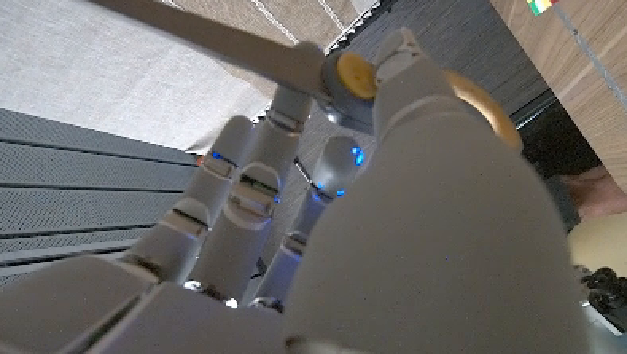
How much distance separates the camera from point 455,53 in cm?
183.4

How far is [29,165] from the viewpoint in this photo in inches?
57.42

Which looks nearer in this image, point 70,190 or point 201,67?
point 201,67

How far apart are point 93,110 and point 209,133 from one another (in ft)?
1.111

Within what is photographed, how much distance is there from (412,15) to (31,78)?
1.692 metres

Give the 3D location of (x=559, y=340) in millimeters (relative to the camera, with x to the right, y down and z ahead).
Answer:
(35, 22, 48)

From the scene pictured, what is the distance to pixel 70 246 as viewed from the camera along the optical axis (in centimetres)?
139.5

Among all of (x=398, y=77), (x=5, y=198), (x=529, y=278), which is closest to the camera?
(x=529, y=278)

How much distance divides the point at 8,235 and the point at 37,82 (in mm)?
875

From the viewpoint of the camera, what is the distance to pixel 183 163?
2.307 m

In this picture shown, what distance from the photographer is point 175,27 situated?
0.396ft

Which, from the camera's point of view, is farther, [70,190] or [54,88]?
[70,190]

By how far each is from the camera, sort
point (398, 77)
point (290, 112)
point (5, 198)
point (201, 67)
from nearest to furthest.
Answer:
point (398, 77) < point (290, 112) < point (201, 67) < point (5, 198)

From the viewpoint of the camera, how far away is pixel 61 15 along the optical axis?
606 mm

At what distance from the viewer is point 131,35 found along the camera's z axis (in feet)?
2.301

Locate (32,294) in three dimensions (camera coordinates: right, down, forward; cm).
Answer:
(-4.8, 1.9, 5.9)

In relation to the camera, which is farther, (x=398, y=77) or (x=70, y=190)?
(x=70, y=190)

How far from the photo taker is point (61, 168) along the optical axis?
156.8 centimetres

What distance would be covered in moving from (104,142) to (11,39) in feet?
4.591

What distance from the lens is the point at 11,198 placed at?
51.98 inches

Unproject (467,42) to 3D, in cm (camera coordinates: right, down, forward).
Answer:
(75.6, -59.8, 181.3)

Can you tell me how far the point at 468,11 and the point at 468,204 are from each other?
2.022 meters

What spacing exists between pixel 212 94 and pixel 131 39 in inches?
10.41
